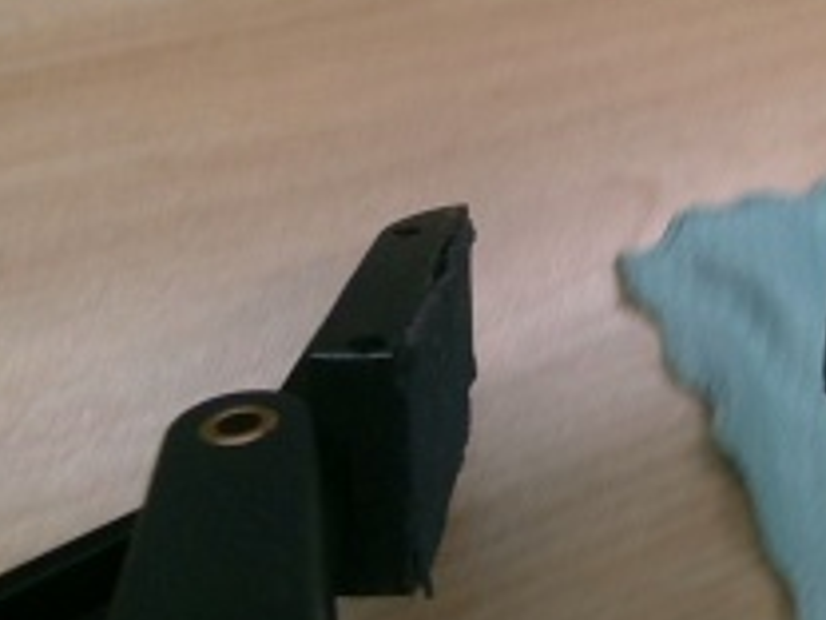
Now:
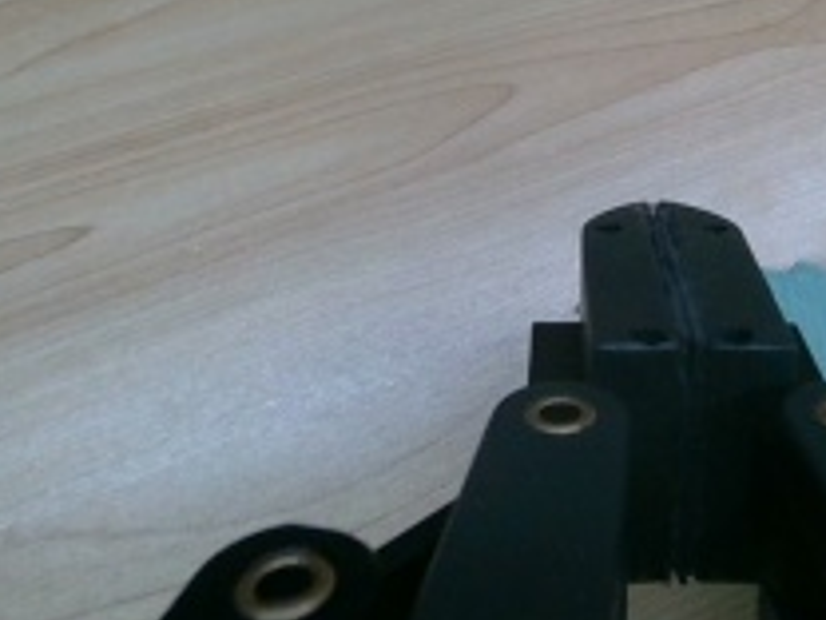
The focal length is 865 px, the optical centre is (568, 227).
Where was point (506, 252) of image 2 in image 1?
[401, 127]
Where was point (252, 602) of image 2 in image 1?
on the gripper
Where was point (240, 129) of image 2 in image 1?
out of view
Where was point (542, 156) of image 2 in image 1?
[462, 18]
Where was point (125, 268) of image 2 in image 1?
out of view
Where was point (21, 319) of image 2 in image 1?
out of view
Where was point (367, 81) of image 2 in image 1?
out of view
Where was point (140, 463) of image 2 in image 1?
out of view
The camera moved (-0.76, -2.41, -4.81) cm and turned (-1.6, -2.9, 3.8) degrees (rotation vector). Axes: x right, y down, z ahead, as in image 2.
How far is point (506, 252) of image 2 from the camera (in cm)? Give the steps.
In image 1: (401, 127)
Lens distortion: small
Without the rotation = (401, 127) rotated by (1.6, 2.9, -3.8) degrees = (438, 113)
Shift in y = 113 - 252 = -139 px
Pixels from centre = 113 - 227 = -114 px
Depth = (focal length * move down - pixels from centre * move ahead) / shift = (865 * (-2.41) - (-114) * (-4.81)) / (-139) = (-2084.65 - 548.34) / (-139) = -2632.99 / (-139) = 18.9 cm
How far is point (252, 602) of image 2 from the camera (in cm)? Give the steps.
In image 1: it moves with the camera, so can't triangulate
Depth by eye ≈ 5.8 cm
